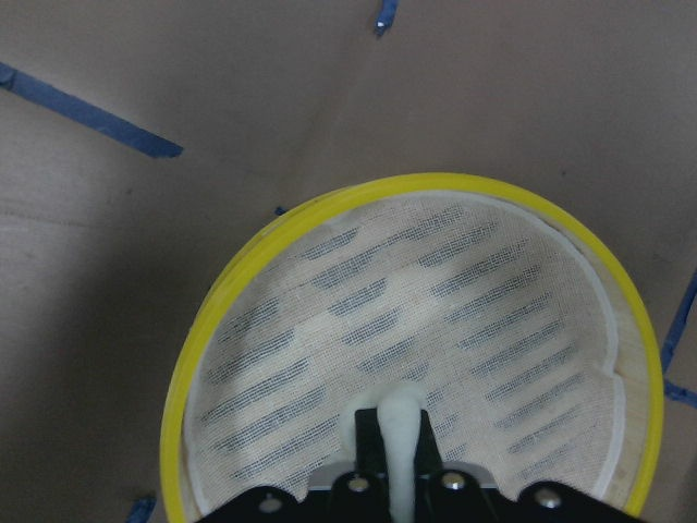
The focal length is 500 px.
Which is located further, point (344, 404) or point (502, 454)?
point (502, 454)

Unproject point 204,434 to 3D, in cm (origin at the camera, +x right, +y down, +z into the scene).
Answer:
(-6.2, 7.2, 21.5)

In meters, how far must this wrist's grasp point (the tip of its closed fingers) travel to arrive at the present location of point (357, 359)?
0.08

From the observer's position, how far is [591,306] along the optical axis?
247mm

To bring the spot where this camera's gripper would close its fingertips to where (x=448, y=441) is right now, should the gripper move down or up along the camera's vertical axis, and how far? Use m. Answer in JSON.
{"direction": "down", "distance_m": 0.030}

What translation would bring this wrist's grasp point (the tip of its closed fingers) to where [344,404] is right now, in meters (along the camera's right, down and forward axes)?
(-0.016, 0.008, 0.074)

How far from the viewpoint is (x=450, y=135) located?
265mm

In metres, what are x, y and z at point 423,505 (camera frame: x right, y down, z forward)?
(0.017, 0.058, 0.121)

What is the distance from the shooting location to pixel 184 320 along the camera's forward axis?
9.71 inches

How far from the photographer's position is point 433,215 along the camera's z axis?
0.755 ft

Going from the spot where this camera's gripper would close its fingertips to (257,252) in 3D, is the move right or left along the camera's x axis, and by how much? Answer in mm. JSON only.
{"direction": "left", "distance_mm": 48}

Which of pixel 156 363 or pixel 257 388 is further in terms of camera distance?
pixel 156 363

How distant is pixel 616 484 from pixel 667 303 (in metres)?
0.12

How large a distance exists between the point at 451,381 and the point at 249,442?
0.327 ft

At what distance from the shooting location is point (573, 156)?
281 mm

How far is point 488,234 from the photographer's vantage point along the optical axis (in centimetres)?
23.7

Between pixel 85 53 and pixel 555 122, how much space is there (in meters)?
0.24

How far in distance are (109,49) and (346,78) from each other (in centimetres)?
11.1

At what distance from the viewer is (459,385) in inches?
9.84

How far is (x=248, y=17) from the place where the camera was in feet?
0.79

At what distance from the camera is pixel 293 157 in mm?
250

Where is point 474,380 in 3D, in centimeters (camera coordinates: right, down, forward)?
(6.1, 5.8, 25.2)

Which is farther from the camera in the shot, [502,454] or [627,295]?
[502,454]

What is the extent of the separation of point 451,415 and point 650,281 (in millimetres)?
151

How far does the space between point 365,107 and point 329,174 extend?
39 millimetres
